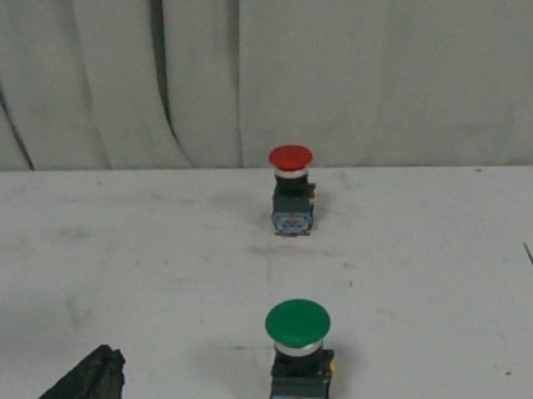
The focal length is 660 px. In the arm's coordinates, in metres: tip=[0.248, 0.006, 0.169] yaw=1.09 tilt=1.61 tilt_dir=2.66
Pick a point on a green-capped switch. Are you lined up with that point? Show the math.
Green-capped switch: pixel (299, 358)
Going straight down, the gripper lands: below the picture
Offset right in the picture ≈ -0.020 m
Offset up in the picture ≈ 0.217 m
Picture right, in the arm's axes = (cos(yaw), sin(yaw)) = (cos(1.09), sin(1.09)) = (0.462, 0.887)
Picture up, in the arm's axes = (-sin(yaw), cos(yaw)) = (-0.887, 0.462)
Move = offset right × picture right + offset up × picture up = -0.020 × (0.462, 0.887) + 0.217 × (-0.887, 0.462) = (-0.202, 0.083) m
New position = tip + move = (0.248, 0.006) + (-0.202, 0.083) = (0.046, 0.089) m
Distance to move = √((-0.202)² + 0.083²) = 0.218 m
Lined up (within 0.02 m)? 0.218 ≥ 0.02, so no
